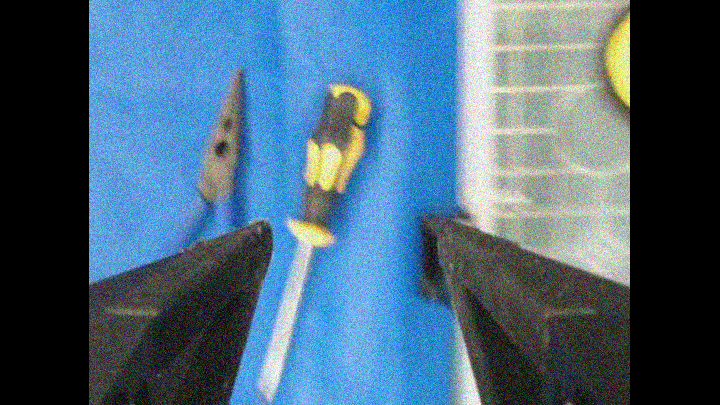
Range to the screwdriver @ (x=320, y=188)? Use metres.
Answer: 0.318 m
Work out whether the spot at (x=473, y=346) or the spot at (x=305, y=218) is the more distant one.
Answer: the spot at (x=305, y=218)
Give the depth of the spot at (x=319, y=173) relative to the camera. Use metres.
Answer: 0.317 m
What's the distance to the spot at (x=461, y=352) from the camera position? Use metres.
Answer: 0.337 m
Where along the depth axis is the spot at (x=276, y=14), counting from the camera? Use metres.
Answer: 0.349 m
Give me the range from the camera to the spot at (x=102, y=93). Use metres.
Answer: 0.353 m
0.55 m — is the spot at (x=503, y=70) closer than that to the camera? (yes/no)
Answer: yes
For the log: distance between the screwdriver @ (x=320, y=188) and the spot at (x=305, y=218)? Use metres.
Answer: 0.019 m
